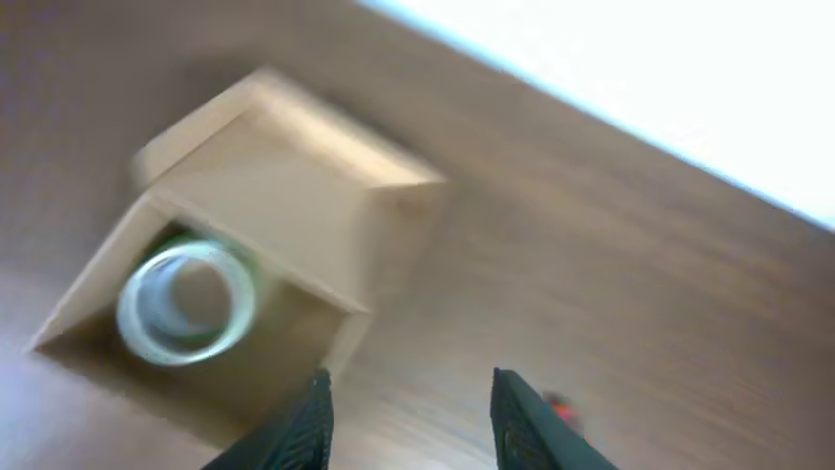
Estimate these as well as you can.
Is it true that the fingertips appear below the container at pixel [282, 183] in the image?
Yes.
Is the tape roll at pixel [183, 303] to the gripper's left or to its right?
I'm going with left.
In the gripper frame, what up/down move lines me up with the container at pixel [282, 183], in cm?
In the gripper frame, the vertical correction needed to align with the container at pixel [282, 183] is 3.6 cm down.
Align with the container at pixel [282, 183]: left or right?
Left.
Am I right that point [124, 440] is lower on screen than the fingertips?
Yes.
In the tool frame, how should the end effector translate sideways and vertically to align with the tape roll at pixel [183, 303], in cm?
It's 21.4 cm left and 14.8 cm down in the gripper's frame.
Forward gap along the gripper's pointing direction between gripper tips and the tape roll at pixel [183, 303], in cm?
25.2 cm more.
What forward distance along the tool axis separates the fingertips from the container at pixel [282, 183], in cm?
26.2 cm in the pointing direction.
